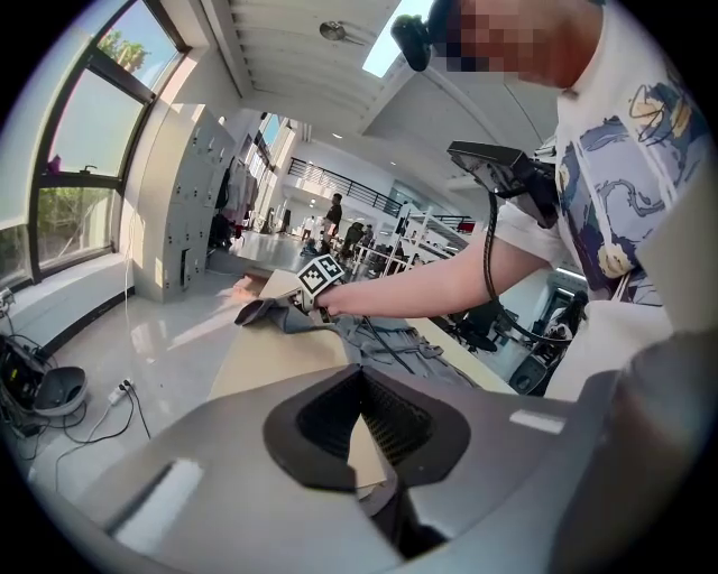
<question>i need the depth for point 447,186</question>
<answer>approx. 279.4 centimetres</answer>
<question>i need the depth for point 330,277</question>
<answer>approx. 36.1 centimetres</answer>
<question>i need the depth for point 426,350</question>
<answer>approx. 59.4 centimetres</answer>
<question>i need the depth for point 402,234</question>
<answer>approx. 297.9 centimetres</answer>
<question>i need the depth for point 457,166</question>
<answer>approx. 226.7 centimetres</answer>
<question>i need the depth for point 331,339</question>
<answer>approx. 50.9 centimetres</answer>
